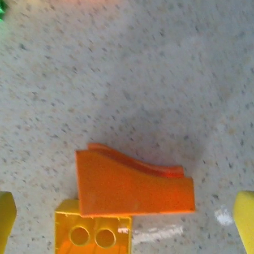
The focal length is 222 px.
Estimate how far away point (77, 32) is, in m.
0.154
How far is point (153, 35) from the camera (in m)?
0.149
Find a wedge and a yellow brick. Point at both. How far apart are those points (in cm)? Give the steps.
Wedge: at (133, 189), depth ~ 12.2 cm
Yellow brick: at (92, 231), depth ~ 13.4 cm
Gap across the image ~ 3.8 cm
Depth gap = 13.4 - 12.2 = 1.2 cm
Distance = sqrt(gap across the image**2 + depth gap**2) = sqrt(3.8**2 + 1.2**2) = 4.0 cm
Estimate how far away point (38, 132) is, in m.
0.158
